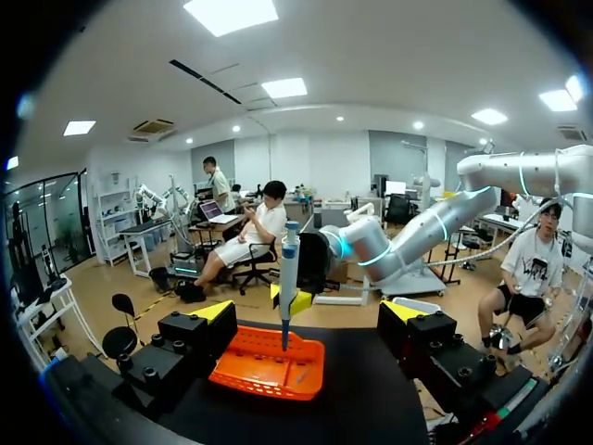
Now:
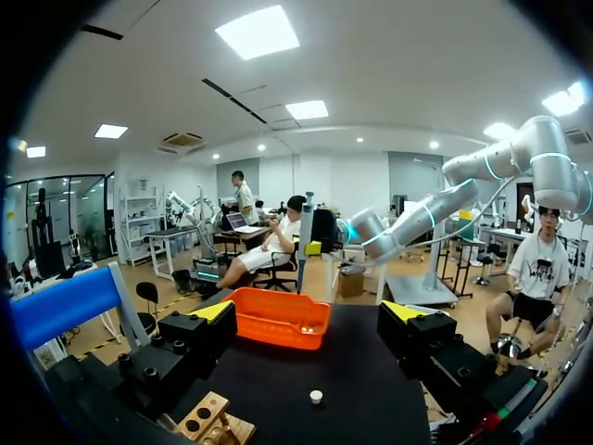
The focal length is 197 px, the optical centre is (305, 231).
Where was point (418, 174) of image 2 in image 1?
[402, 155]
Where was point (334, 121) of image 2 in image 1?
[314, 100]
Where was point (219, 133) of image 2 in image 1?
[190, 117]
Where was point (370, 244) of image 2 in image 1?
[370, 265]
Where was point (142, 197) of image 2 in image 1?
[115, 191]
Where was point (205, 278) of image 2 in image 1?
[183, 274]
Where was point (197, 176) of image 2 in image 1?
[171, 163]
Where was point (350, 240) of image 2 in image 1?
[343, 256]
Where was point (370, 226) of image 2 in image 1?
[370, 243]
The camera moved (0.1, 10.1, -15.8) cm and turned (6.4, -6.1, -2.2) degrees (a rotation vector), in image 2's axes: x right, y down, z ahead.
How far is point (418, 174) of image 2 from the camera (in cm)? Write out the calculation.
Match in image 1: (402, 155)
Lens distortion: too large to triangulate
Estimated depth ≈ 459.5 cm
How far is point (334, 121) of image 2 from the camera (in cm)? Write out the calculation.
Match in image 1: (314, 100)
Lens distortion: too large to triangulate
Estimated depth ≈ 321.6 cm
